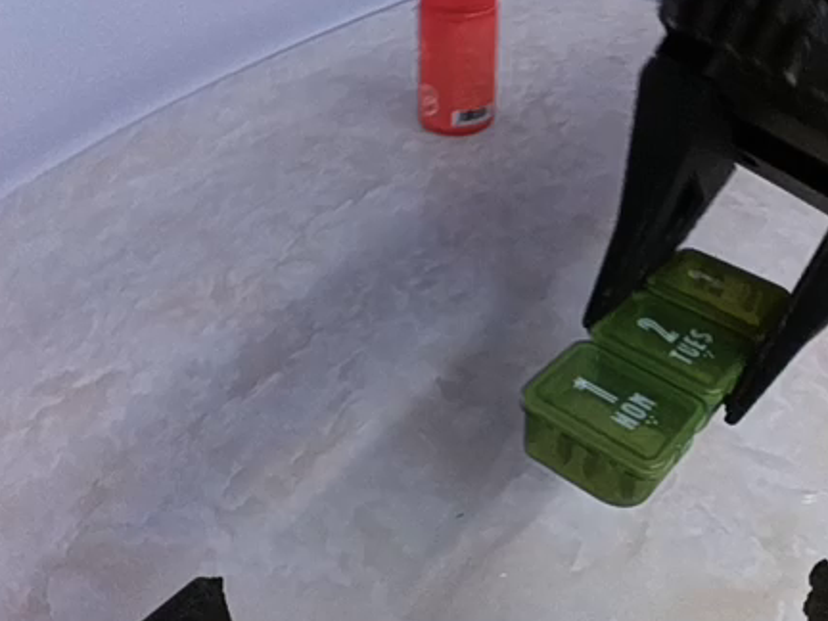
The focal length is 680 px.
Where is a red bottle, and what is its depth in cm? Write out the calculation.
Position in the image: (457, 94)
Edges: (421, 49), (496, 50)
Size in pixels = sqrt((496 - 421)^2 + (50 - 49)^2) = 75 px
Physical size ≈ 4.8 cm
Depth = focal length * physical size / size in pixels = 680 * 4.8 / 75 = 43.5 cm
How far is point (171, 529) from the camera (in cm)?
22.9
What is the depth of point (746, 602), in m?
0.220
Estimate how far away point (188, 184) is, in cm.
39.6
